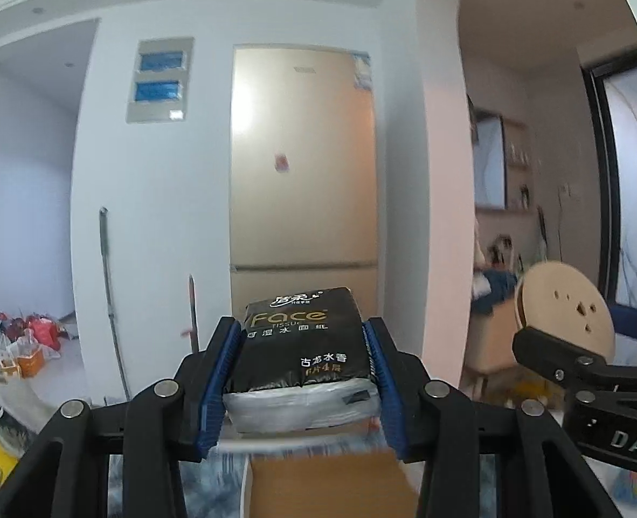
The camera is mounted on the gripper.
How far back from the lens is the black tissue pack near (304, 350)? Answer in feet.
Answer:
I'd say 0.3 feet.
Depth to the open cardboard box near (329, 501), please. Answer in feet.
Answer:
I'd say 1.2 feet.
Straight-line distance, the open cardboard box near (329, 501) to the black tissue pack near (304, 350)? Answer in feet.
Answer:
Around 1.3 feet.
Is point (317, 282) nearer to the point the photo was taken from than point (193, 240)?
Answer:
Yes
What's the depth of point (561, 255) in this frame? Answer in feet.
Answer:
About 5.7 feet from the camera.
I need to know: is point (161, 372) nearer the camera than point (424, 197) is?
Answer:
No
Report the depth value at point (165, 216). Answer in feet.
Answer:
4.9 feet or so.
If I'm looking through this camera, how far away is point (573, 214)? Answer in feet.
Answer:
Its depth is about 5.3 feet.
